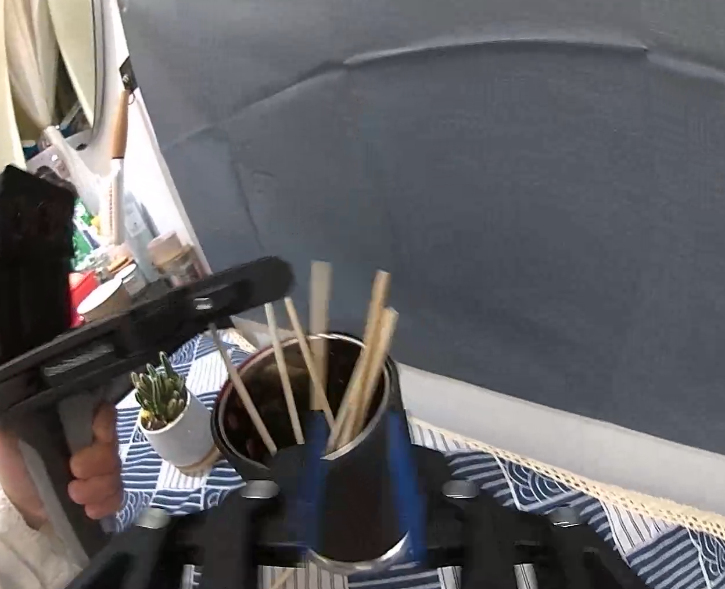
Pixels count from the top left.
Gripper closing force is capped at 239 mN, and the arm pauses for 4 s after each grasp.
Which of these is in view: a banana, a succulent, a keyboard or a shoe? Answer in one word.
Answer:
Succulent
Tell me the distance from the camera to the dark cup located at [353, 470]. Answer in a sentence.
Answer:
The range from the camera to the dark cup located at [353, 470] is 5.9in.
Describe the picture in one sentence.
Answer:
A dark cup holding several thin wooden sticks stands on a blue and white patterned cloth near a small potted plant, with a hand holding a black device at the left.
the spot at pixel [289, 530] further than 4in from cam
Reply YES or NO.
Answer:
NO
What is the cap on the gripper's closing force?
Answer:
The closing force is capped at 239 mN.
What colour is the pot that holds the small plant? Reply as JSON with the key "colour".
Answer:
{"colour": "white"}
Distance of the spot at pixel [323, 172] from the lens? Answer in a sentence.
Answer:
The spot at pixel [323, 172] is at a depth of 11.9in.
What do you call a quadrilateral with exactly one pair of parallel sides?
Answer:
A trapezoid (or trapezium)
20in: is the spot at pixel [330, 173] farther than that from the camera? Reply YES or NO.
Answer:
NO
